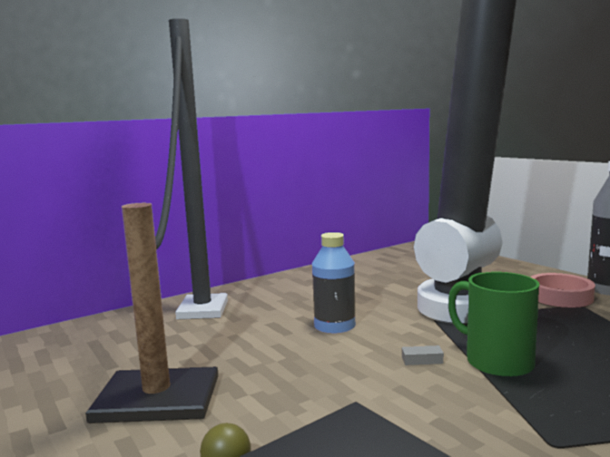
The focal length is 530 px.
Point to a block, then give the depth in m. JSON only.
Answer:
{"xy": [422, 355], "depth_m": 0.629}

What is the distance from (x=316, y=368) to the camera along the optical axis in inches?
24.89

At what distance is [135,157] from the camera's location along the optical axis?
2.750 ft

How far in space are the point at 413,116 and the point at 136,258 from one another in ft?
2.616

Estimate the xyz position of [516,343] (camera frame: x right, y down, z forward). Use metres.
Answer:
(0.232, 0.126, 0.582)

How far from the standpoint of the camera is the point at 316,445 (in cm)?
43.5

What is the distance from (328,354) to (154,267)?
0.251 meters

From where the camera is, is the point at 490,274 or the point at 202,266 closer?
the point at 490,274

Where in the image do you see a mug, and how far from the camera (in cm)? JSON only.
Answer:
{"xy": [499, 321], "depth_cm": 58.0}

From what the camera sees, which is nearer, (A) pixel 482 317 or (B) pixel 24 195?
(A) pixel 482 317

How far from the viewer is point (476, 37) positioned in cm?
65.9

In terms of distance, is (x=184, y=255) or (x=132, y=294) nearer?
(x=132, y=294)

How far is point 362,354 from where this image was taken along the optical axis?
66.2 cm

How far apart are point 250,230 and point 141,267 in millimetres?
450

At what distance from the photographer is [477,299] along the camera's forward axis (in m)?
0.594

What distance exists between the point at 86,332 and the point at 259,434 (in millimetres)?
381

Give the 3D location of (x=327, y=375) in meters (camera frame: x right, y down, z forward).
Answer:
(0.026, 0.170, 0.614)

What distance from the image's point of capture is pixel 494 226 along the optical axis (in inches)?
29.98

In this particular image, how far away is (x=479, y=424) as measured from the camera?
507 mm
